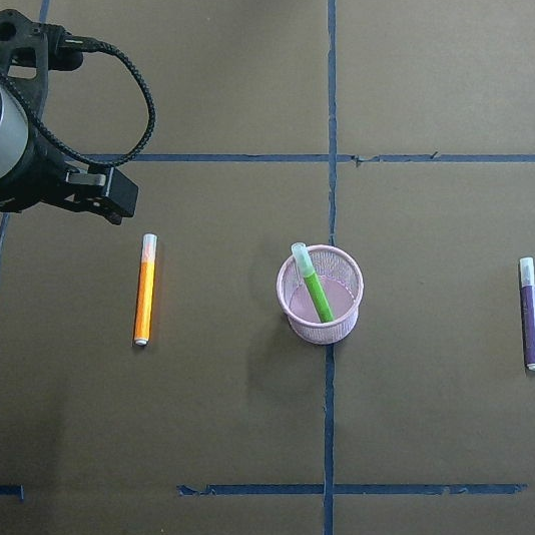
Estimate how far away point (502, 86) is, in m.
0.939
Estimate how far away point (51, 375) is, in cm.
79.6
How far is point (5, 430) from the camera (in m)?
0.773
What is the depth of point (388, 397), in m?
0.793
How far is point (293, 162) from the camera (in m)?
0.894
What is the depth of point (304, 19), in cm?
97.4
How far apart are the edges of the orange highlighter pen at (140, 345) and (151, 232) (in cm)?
13.7
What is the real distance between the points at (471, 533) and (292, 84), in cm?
59.1
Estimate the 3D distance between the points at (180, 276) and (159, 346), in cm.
8.6
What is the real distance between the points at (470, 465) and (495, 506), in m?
0.049
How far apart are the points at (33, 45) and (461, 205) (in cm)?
53.6
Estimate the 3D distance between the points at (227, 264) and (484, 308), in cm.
31.1
